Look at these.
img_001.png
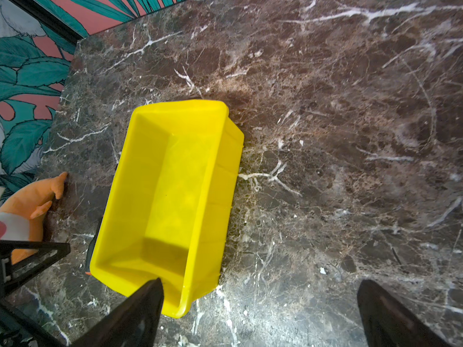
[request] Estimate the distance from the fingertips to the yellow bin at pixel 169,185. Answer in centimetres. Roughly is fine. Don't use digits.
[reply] Twenty-nine centimetres.
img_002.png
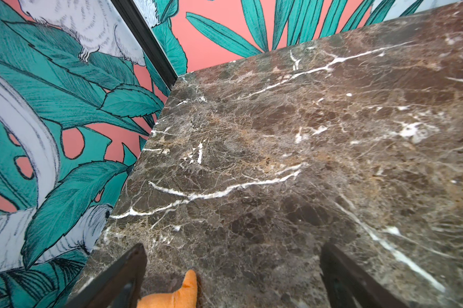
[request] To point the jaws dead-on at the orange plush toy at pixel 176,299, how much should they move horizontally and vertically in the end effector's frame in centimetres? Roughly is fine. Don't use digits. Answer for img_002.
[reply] Five centimetres left, then nine centimetres down.
